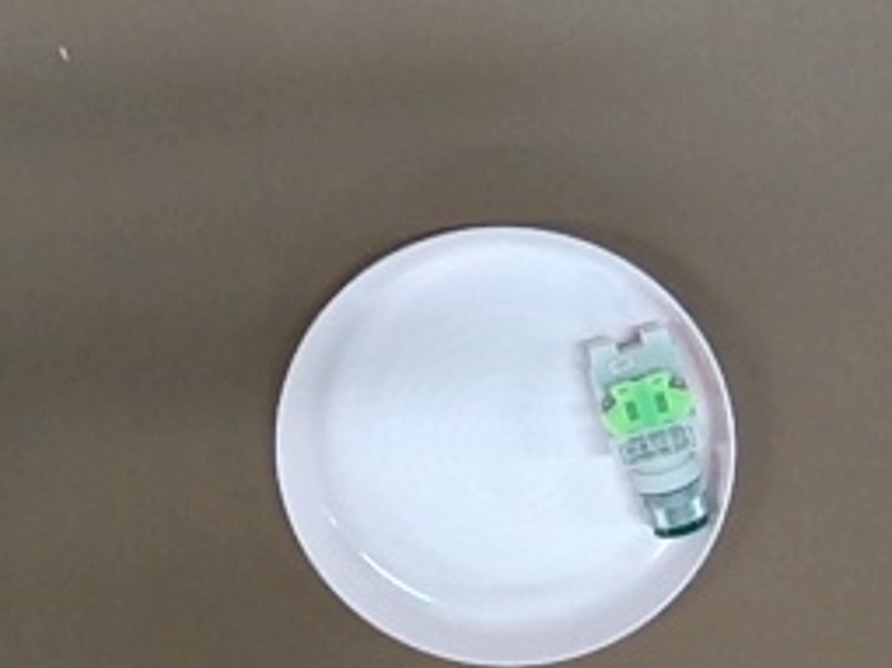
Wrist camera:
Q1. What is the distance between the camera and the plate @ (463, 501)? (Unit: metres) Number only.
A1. 0.562

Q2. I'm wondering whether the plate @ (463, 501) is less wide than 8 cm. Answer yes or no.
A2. No

